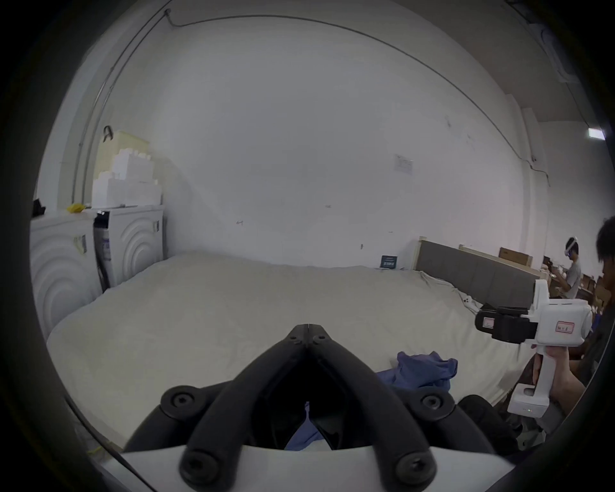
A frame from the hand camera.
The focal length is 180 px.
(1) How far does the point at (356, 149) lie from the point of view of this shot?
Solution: 1317 mm
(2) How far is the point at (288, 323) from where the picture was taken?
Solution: 589 mm
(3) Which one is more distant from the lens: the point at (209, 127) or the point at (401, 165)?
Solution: the point at (401, 165)
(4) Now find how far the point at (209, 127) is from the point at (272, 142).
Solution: 528 mm
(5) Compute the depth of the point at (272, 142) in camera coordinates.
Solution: 1199 mm
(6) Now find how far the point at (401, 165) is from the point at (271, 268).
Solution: 1428 mm
